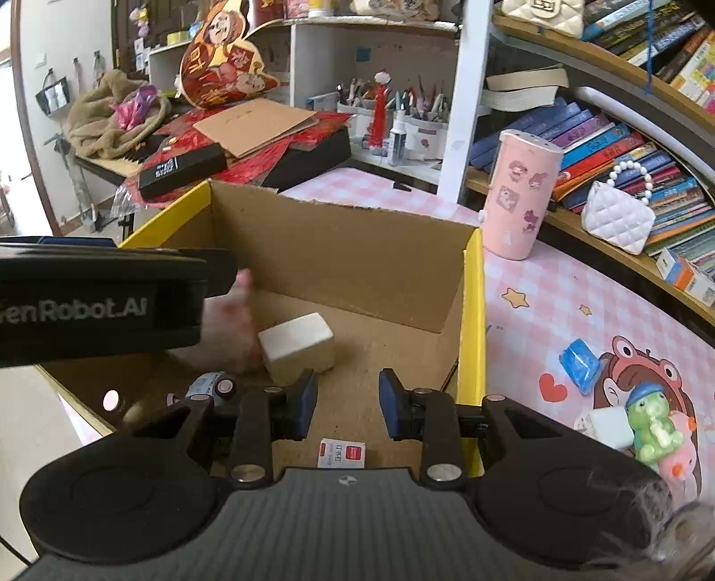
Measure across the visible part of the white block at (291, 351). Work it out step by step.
Actual span ≈ 5.5 cm
Edges: (263, 362), (334, 336)
Span in pixels = sqrt((334 - 263)^2 + (362 - 336)^2) = 76 px
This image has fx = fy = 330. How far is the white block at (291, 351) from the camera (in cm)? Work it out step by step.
Depth = focal length * actual span / span in pixels = 330 * 5.5 / 76 = 23.9 cm
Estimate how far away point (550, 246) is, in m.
0.455
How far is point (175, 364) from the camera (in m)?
0.255
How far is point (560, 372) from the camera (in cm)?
27.8
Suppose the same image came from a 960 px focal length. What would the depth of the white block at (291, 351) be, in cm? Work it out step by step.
Depth = focal length * actual span / span in pixels = 960 * 5.5 / 76 = 69.5 cm
